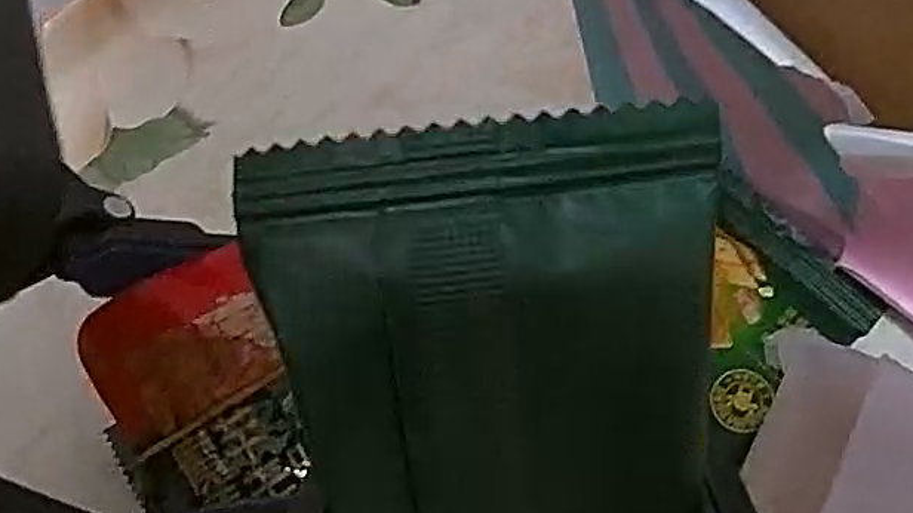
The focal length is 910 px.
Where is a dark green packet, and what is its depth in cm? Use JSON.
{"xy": [485, 301], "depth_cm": 9.3}
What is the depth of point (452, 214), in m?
0.090
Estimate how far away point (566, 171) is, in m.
0.088
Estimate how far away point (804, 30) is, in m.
0.151
